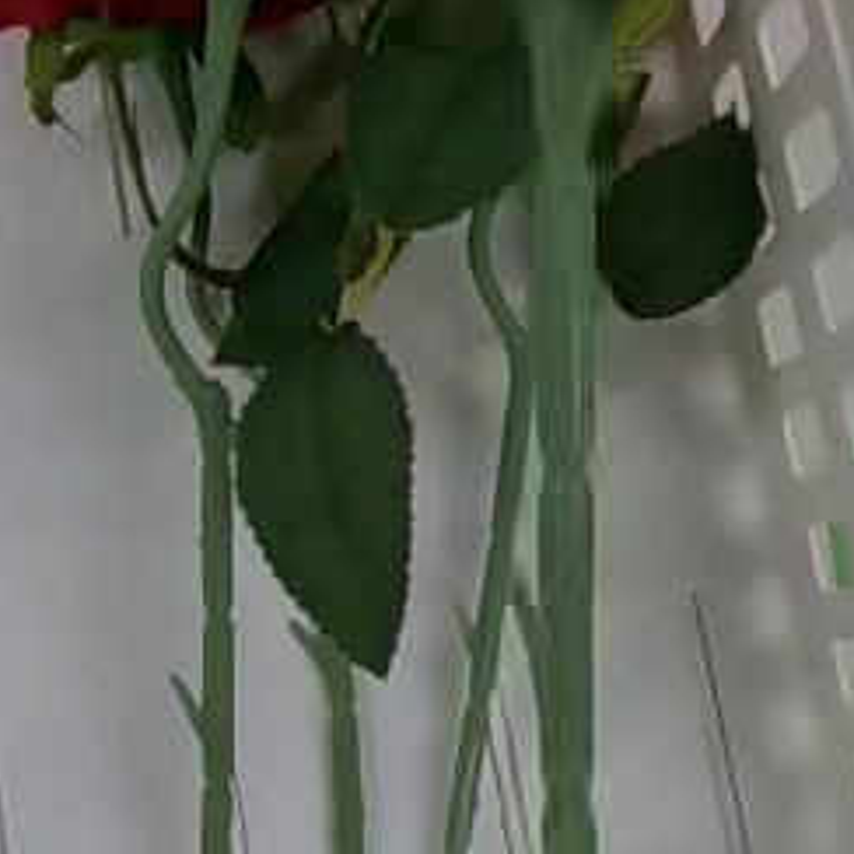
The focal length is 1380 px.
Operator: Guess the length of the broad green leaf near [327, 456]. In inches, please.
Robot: 2.0
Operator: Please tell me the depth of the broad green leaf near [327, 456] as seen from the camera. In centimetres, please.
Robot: 23.4
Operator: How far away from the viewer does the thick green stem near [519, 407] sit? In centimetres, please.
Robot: 31.3
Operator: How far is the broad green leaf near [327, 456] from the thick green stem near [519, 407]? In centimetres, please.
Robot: 8.6
